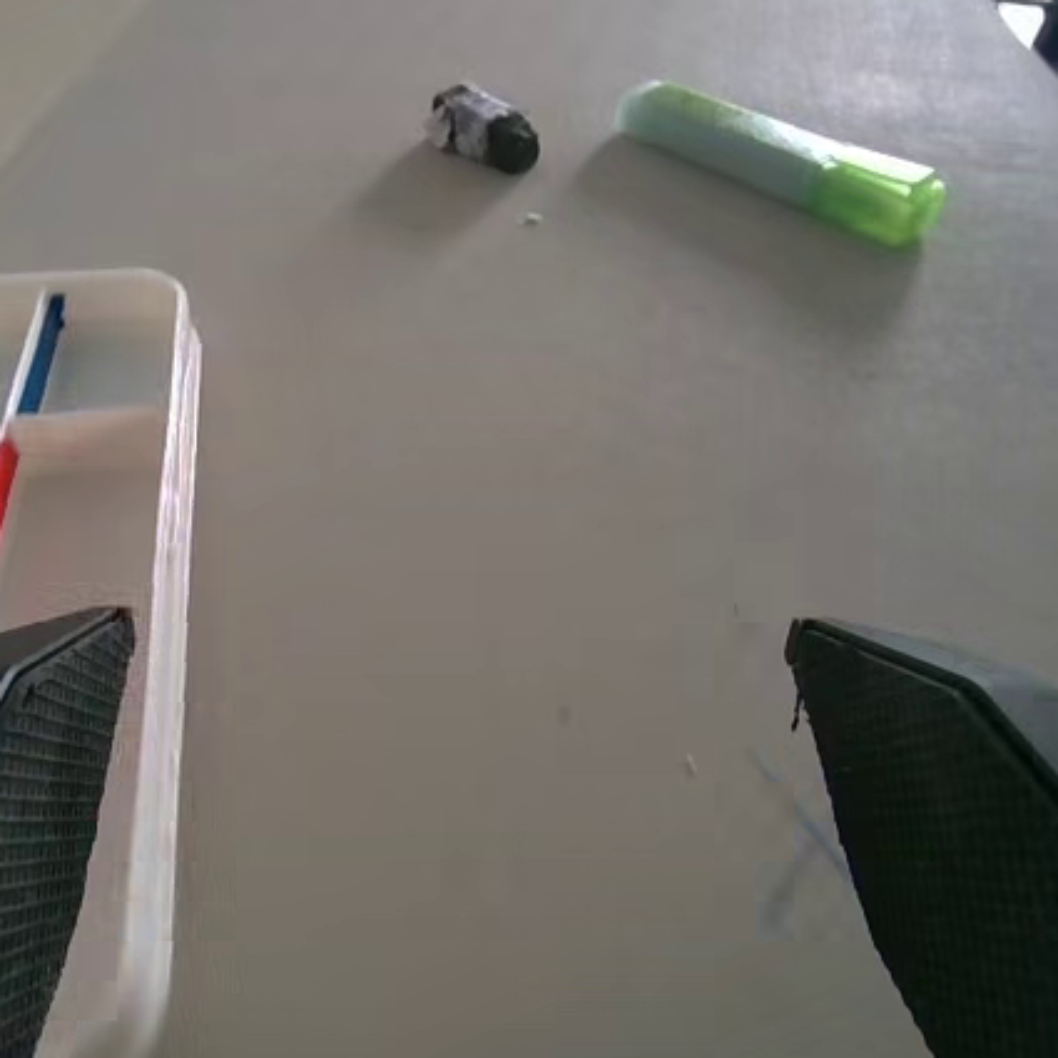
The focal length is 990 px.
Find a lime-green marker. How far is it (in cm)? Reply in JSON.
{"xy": [884, 197], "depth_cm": 30.5}
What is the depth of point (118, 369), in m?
0.266
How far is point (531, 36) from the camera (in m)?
0.429
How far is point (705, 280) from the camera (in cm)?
29.5
